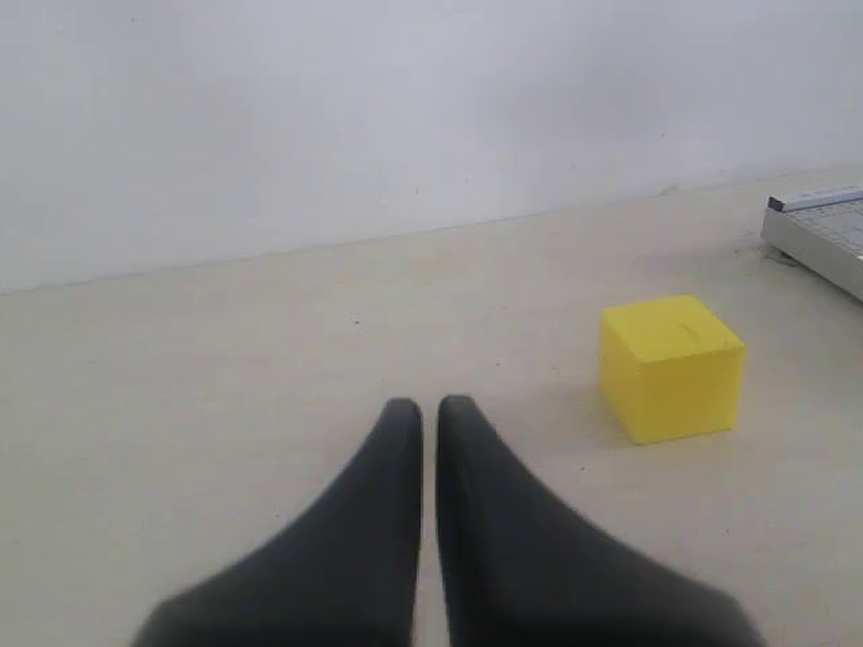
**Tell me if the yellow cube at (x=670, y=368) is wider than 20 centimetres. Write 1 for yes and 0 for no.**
0

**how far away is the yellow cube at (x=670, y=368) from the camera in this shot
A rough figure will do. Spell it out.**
thirty-seven centimetres

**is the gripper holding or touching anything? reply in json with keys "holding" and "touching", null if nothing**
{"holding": null, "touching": null}

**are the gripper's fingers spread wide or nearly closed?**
nearly closed

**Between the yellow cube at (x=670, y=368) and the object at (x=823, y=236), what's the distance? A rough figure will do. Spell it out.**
twenty-five centimetres

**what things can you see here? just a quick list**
yellow cube, flat grey item with a grid top, gripper fingers, pale table, white wall

